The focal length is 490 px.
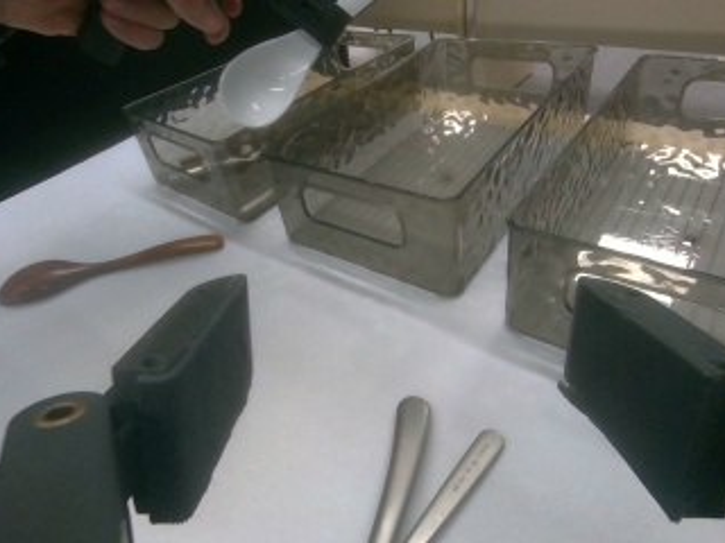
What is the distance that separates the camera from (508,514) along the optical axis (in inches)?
8.41

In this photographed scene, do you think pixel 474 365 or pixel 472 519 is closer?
pixel 472 519

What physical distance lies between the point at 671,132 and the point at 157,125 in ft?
1.408

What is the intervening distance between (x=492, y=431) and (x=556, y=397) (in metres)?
0.041

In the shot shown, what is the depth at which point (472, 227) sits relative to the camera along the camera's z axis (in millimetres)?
296

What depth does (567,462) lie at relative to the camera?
0.746 feet

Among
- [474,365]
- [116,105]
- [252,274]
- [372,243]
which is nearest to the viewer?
[474,365]

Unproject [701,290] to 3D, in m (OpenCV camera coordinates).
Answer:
(0.141, 0.008, 0.202)

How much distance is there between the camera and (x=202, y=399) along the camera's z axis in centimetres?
7.3

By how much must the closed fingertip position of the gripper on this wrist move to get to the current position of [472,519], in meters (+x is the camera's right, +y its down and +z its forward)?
(0.039, 0.102, 0.102)

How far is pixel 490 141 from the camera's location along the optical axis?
462 mm

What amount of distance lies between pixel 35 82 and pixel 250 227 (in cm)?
35.7

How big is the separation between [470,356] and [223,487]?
14.8 centimetres

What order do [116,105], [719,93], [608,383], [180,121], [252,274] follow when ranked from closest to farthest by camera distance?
[608,383], [252,274], [719,93], [180,121], [116,105]

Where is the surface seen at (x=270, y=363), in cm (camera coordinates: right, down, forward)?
(-5.5, 5.6, 29.9)

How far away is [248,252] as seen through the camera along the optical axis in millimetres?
388

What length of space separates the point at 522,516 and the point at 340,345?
13.6 centimetres

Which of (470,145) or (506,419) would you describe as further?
(470,145)

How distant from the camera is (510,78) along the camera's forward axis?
1.537 ft

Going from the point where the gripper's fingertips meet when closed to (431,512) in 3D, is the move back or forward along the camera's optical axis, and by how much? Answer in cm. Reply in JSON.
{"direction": "forward", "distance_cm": 10.3}

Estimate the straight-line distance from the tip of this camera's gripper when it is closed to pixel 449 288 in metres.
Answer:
0.205

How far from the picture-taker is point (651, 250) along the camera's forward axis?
0.323m

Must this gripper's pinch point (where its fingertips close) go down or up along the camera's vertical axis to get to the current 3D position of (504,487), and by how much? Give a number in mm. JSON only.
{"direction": "down", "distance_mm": 92}

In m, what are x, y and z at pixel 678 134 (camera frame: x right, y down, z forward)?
(0.261, -0.113, 0.402)

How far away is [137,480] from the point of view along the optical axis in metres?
0.066

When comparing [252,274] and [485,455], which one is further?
[252,274]

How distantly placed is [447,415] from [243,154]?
256mm
